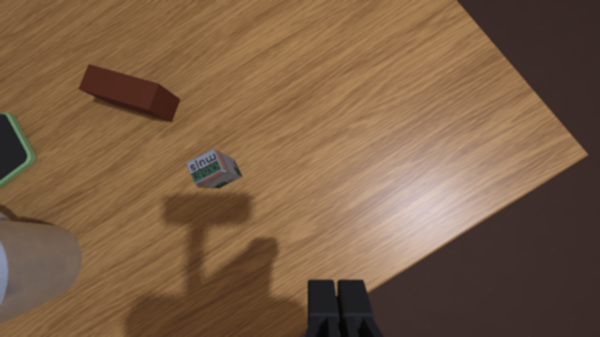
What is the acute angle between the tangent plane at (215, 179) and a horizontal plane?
Roughly 89°

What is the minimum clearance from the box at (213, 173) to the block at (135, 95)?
Roughly 7 cm

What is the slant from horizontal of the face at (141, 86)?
Roughly 0°

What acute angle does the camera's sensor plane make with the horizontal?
Roughly 10°

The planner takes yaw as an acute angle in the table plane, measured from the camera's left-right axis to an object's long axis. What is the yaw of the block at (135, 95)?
Roughly 18°

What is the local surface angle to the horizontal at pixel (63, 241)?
Roughly 81°

